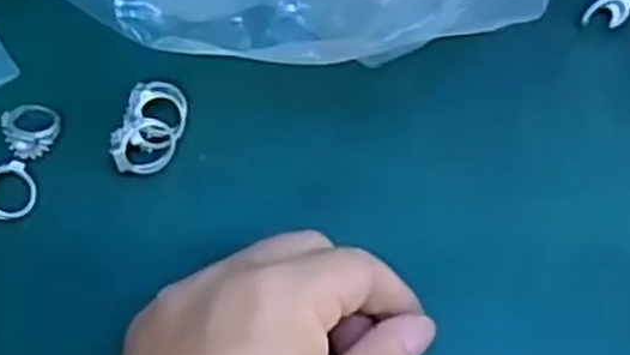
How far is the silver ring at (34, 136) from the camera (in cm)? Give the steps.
Edge pixels: (0, 126), (62, 126)
Actual size ≈ 2.3 cm
Size in the image = 62 - 0 = 62 px
Focal length ≈ 930 px
Distance = focal length × actual size / size in the image = 930 × 2.3 / 62 = 34.5 cm
